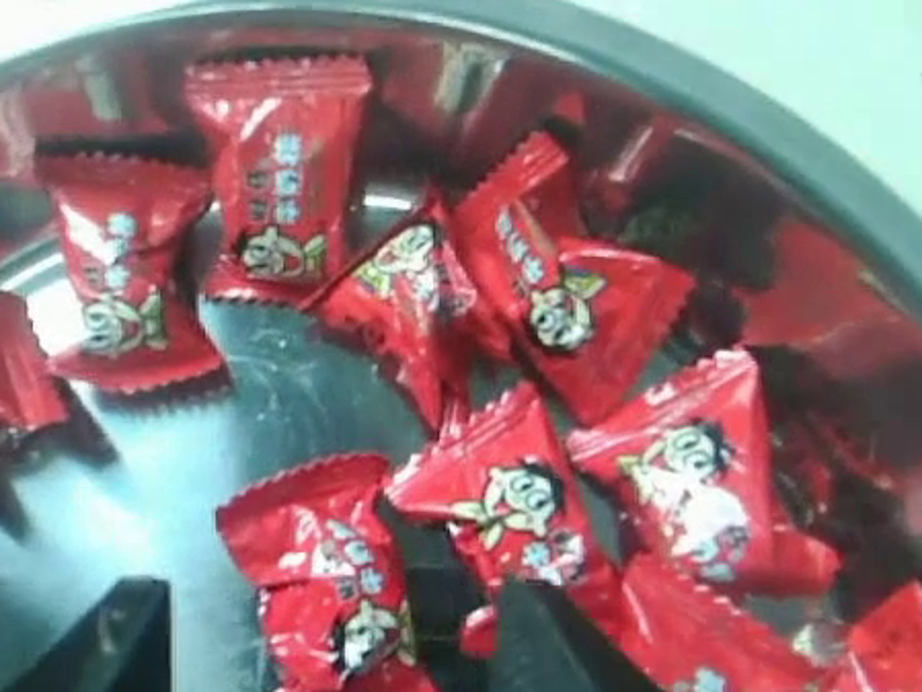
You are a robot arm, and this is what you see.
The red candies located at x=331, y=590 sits three centimetres from the gripper's fingertips.
